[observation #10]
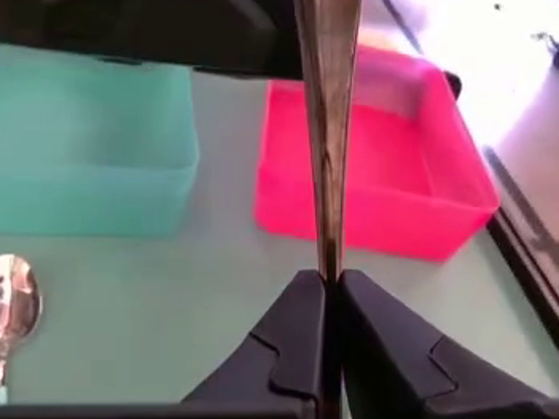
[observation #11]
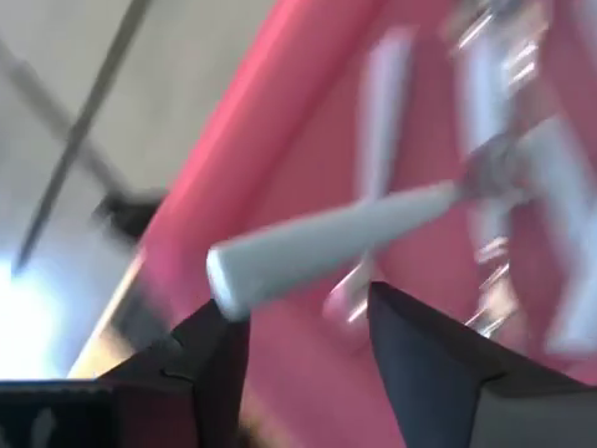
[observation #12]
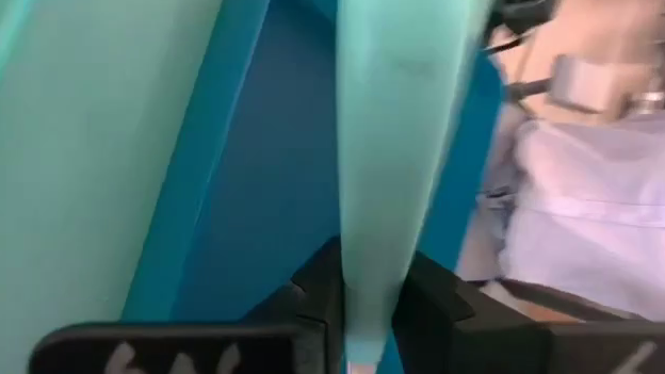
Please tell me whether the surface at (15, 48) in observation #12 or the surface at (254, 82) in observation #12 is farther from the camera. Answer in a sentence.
It's the surface at (254, 82) in observation #12.
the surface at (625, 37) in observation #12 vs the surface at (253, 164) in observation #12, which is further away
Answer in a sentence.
The surface at (625, 37) in observation #12 is farther.
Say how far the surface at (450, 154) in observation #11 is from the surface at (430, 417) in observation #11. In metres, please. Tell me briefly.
approx 0.142 meters
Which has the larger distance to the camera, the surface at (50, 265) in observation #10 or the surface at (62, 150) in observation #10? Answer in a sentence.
The surface at (62, 150) in observation #10 is farther.
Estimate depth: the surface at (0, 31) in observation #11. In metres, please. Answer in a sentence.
It's about 1.656 meters away.
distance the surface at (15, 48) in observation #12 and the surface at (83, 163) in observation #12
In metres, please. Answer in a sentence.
I'd say 0.047 meters.
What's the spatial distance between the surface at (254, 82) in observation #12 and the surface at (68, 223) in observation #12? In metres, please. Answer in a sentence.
I get 0.110 meters.
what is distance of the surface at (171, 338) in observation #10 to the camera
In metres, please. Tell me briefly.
Roughly 0.323 meters from the viewpoint.
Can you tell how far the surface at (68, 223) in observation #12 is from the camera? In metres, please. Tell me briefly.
Around 0.147 meters.
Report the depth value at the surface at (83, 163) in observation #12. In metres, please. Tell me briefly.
0.147 meters or so.
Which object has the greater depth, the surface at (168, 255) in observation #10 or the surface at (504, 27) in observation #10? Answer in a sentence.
That's the surface at (504, 27) in observation #10.
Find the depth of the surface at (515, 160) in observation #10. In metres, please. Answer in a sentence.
It's about 2.355 meters away.
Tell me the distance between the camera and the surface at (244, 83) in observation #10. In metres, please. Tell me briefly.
0.590 meters.
